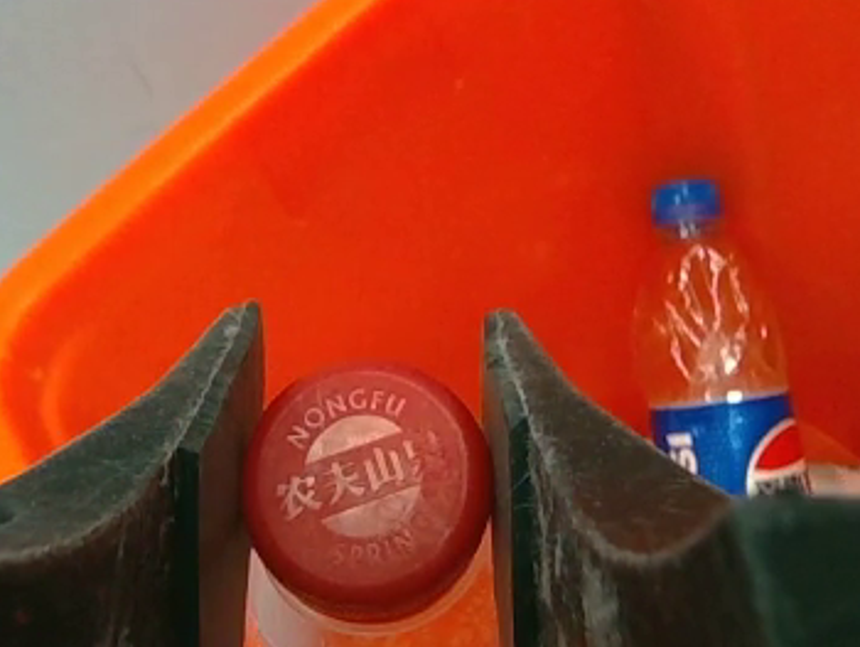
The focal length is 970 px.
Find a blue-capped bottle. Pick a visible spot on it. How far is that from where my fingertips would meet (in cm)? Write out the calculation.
Where the fingertips would meet: at (385, 333), depth ≈ 14.9 cm
Blue-capped bottle: at (711, 350), depth ≈ 40.8 cm
Ahead = object depth − fingertip depth = 40.8 − 14.9 = 25.9 cm
Right of the fingertips ≈ 12.8 cm
Down from the fingertips ≈ 4.2 cm
Straight-line distance = √(ahead² + right² + down²) = √(25.9² + 12.8² + 4.2²) = 29.2 cm
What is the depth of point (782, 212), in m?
0.399
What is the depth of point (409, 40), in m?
0.304
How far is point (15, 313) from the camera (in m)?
0.257
